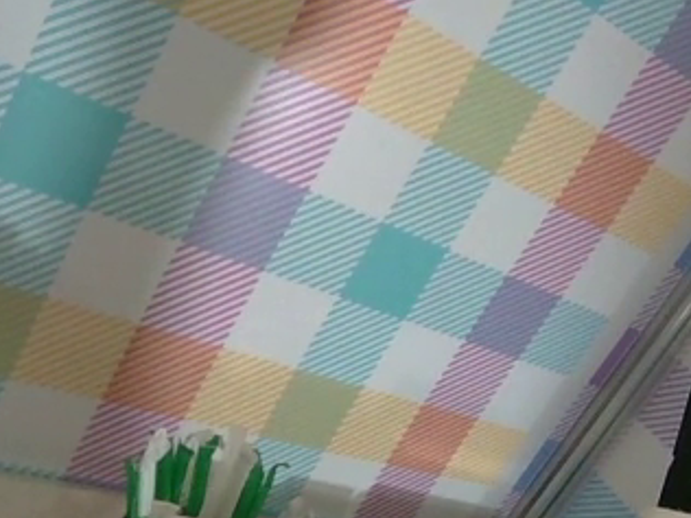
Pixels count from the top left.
Checking: how far is the surface at column 197, row 291 from my camera right now in centimeters? Number only. 78.5
Taking the surface at column 248, row 501 as the closer one, how much farther is the surface at column 31, row 411 in centimeters? Number only. 19.6
Find the depth of the surface at column 116, row 81. (Unit: centimeters) Number only. 67.1
what is distance between the surface at column 73, row 36 and the surface at column 197, row 291
(Unit: centimeters) Number only. 25.2
Which lies at a shorter distance from the camera: the surface at column 73, row 36 or the surface at column 602, row 387? surface at column 73, row 36
